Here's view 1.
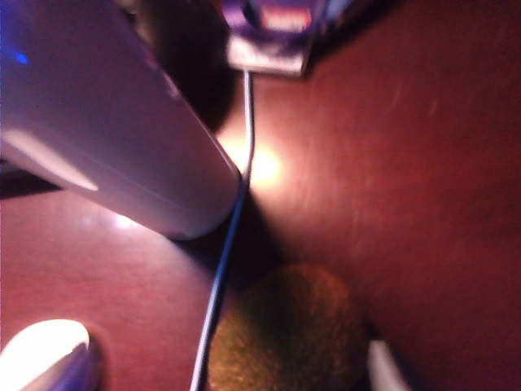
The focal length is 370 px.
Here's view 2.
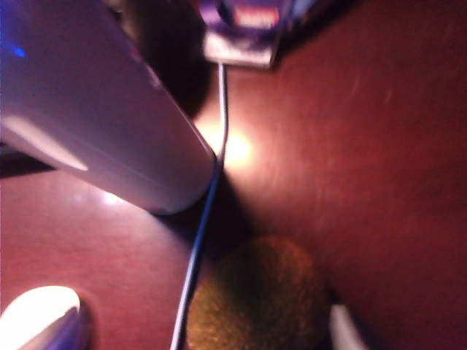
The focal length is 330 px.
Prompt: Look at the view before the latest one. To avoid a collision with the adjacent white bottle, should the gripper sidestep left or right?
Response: Right.

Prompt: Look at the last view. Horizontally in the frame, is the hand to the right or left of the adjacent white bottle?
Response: Right.

